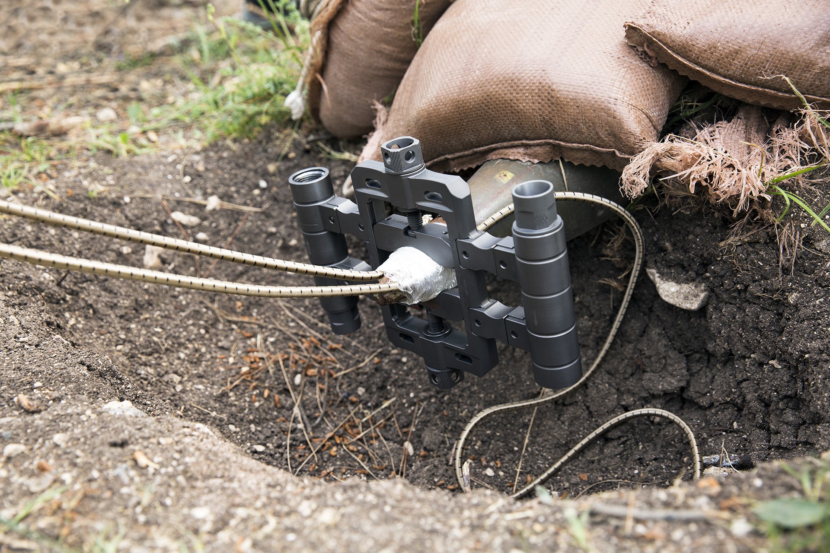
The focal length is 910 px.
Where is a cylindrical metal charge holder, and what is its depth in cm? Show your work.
Pixel: (546, 285)
Edge pixels: (531, 181), (560, 386)
Span in the image = √((560 - 531)² + (386 - 181)²) = 207 px
Actual span ≈ 20.3 cm
Depth = focal length × actual span / span in the image = 910 × 20.3 / 207 = 89.2 cm
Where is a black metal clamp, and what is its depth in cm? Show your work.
Pixel: (451, 251)
Edge pixels: (294, 174), (578, 343)
Span in the image = √((578 - 294)² + (343 - 174)²) = 330 px
Actual span ≈ 35.1 cm
Depth = focal length × actual span / span in the image = 910 × 35.1 / 330 = 96.8 cm
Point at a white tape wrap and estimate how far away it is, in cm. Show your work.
Pixel: (417, 274)
Edge pixels: (384, 262), (454, 287)
Span in the image = √((454 - 384)² + (287 - 262)²) = 74 px
Actual span ≈ 8.0 cm
Depth = focal length × actual span / span in the image = 910 × 8.0 / 74 = 98.4 cm
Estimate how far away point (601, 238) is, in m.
1.210
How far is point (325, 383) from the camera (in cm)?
126.5
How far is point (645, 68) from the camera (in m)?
1.024
